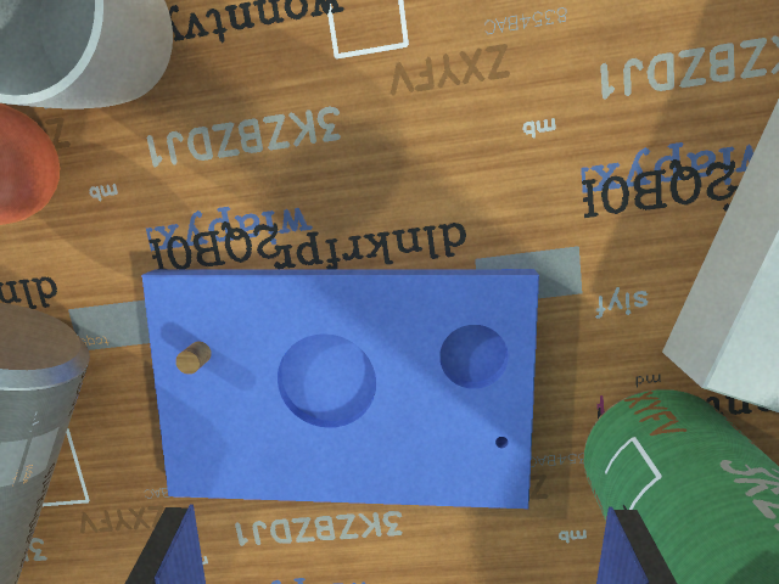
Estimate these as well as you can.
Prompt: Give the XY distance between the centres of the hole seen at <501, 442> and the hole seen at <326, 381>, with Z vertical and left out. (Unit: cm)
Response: 7

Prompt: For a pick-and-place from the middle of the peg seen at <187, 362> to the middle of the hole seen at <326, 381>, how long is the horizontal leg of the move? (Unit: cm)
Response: 5

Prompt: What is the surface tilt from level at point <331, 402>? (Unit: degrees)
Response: 0

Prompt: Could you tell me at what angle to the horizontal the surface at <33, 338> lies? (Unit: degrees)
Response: 90

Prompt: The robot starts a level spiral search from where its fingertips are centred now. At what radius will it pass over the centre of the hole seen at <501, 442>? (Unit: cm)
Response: 4

